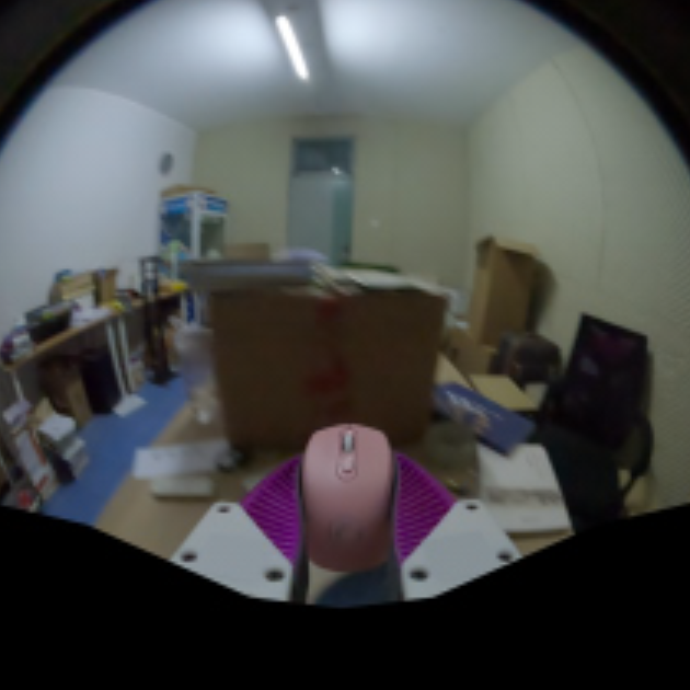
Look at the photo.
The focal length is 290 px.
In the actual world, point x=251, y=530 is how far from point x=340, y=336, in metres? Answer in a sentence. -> Taking depth into account, point x=251, y=530 and point x=340, y=336 are 0.407 m apart.
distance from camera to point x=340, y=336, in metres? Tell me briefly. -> The photo places point x=340, y=336 at a depth of 0.480 m.
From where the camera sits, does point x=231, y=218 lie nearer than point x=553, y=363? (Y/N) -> N.
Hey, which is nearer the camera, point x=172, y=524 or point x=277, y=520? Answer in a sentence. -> The nearer to the camera, of point x=172, y=524 and point x=277, y=520, is point x=277, y=520.
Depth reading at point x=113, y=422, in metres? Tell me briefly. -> Point x=113, y=422 is at a depth of 1.572 m.
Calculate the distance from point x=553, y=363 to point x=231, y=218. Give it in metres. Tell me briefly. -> distance from point x=553, y=363 to point x=231, y=218 is roughly 4.131 m
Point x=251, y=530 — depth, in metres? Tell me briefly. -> Point x=251, y=530 is at a depth of 0.081 m.
